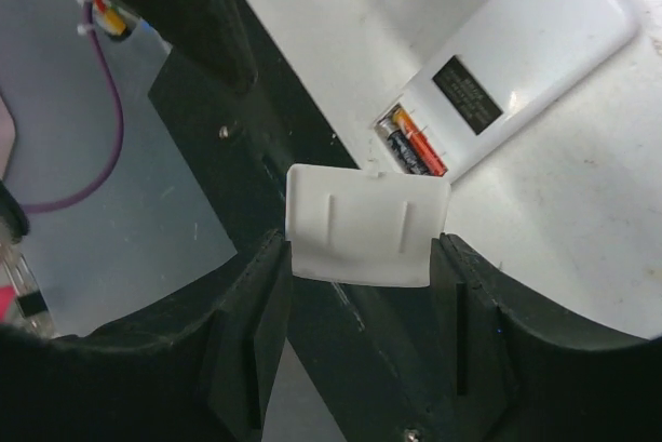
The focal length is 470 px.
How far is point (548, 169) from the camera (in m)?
0.23
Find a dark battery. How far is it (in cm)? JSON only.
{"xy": [403, 151], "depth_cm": 25.3}
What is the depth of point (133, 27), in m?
0.40
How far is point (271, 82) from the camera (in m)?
0.32
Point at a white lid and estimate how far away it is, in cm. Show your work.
Location: (365, 218)
Edges: (286, 220), (438, 233)
Span in the image = sqrt((438 - 286)**2 + (233 - 220)**2) = 153 px
Actual span ~ 4.7 cm
Distance = focal length * actual span / span in the image = 470 * 4.7 / 153 = 14.4 cm
